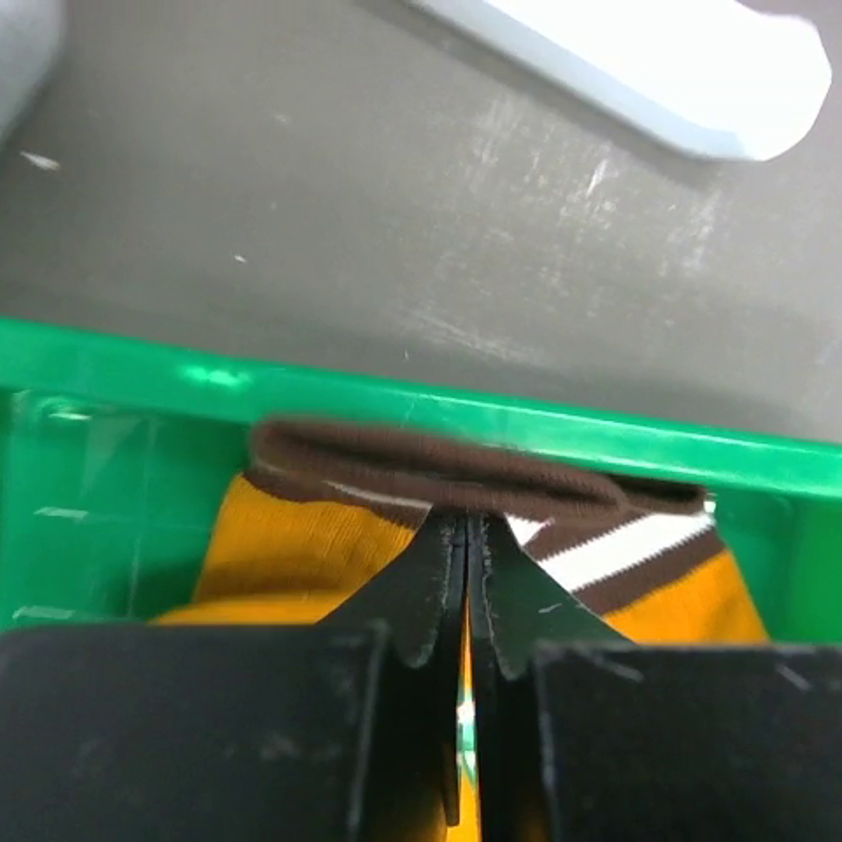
Which way must you shift to be aligned with the green tray at column 65, row 456: left or right? Left
Still short of the green tray at column 65, row 456 after the jaws advance 0.9 centimeters straight ahead? Write 1 for yes and 0 for no. 1
